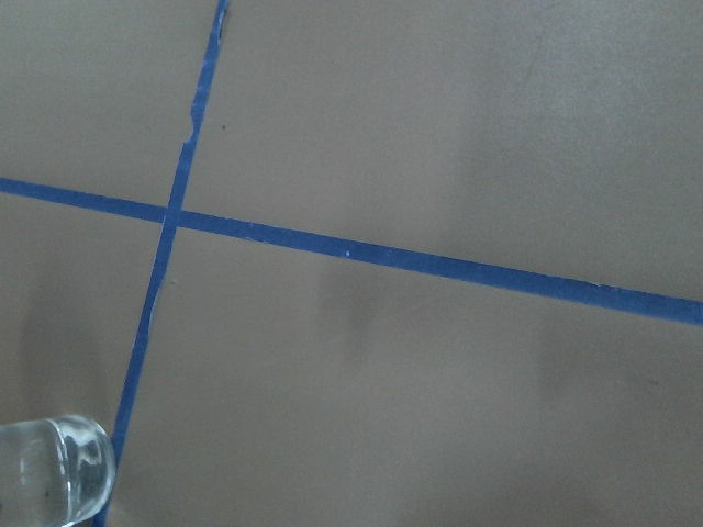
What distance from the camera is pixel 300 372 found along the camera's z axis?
10.52 inches

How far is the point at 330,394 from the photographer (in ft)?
0.856

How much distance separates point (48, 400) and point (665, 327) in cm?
34.2

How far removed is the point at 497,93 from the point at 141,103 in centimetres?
21.7

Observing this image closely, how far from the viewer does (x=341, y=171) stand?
0.274 metres

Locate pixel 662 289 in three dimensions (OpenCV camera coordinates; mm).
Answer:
(136, 12, 222)

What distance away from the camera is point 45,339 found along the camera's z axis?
321 millimetres

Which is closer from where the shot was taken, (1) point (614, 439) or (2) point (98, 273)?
(1) point (614, 439)

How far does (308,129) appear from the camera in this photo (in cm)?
28.3

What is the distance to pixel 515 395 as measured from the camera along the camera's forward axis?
235mm

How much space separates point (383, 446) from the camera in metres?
0.250

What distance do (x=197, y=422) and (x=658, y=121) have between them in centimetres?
27.7

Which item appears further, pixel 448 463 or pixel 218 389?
pixel 218 389

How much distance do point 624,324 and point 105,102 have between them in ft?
1.074

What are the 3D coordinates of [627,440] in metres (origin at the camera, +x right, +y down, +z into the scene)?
(0.119, 0.077, 0.219)

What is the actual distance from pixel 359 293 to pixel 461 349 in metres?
0.058

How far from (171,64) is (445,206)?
0.196m

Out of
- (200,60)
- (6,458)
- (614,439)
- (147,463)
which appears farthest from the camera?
(200,60)

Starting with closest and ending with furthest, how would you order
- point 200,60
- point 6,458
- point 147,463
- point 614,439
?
point 614,439
point 6,458
point 147,463
point 200,60

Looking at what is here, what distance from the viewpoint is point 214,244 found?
0.292 m

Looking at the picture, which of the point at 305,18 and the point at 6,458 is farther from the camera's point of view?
the point at 305,18

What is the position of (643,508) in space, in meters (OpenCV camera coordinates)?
(0.123, 0.105, 0.214)

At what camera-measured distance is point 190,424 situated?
283mm
